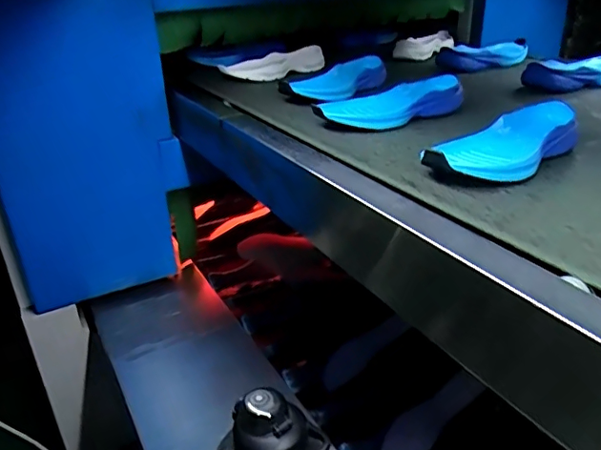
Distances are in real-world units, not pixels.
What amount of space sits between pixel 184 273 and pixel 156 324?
21.4cm

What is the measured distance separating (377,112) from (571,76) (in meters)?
0.418

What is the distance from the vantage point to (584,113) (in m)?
0.792

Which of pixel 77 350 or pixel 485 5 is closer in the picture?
pixel 77 350

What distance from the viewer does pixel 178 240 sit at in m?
1.222

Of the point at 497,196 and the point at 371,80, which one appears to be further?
the point at 371,80

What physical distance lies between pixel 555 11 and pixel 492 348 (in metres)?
1.166

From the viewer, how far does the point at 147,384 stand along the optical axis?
0.920 meters

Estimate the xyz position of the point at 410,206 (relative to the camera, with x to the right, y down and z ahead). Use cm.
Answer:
(10.3, -1.7, 49.3)

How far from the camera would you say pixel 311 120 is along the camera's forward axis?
77.7 centimetres

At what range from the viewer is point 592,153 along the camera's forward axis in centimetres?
64.0

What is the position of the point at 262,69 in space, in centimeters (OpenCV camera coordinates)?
(-7.8, -32.4, 110.1)

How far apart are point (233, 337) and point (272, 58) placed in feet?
1.907

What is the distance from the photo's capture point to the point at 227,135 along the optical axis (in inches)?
33.98

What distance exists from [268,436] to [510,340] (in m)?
0.345

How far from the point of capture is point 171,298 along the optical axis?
3.624 ft

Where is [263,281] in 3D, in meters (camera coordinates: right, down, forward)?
(-0.094, 0.146, 1.358)

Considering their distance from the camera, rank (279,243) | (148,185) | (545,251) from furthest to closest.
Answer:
(279,243)
(148,185)
(545,251)

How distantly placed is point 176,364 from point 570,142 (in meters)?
0.728

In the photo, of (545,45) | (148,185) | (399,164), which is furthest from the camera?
(545,45)

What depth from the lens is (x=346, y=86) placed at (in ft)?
3.074

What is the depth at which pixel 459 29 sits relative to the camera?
1448 mm

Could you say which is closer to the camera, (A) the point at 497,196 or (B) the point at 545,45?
(A) the point at 497,196
